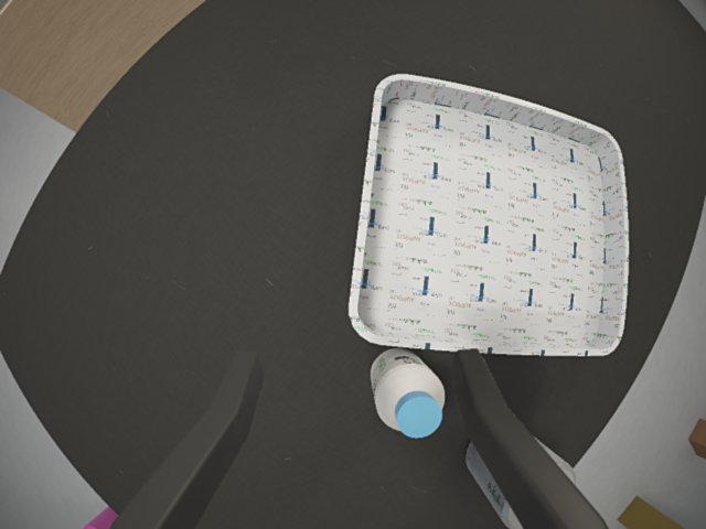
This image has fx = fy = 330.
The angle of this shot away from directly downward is 4°.
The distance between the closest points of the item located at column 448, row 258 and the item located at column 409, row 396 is 0.009 meters.
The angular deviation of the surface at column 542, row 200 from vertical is 90°.
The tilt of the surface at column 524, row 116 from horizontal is 90°.
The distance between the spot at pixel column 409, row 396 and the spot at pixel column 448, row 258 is 0.150 meters.
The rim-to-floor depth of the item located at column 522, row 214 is 0.037 meters.
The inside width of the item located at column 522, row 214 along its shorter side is 0.242 meters.
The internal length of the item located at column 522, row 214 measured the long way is 0.284 meters.
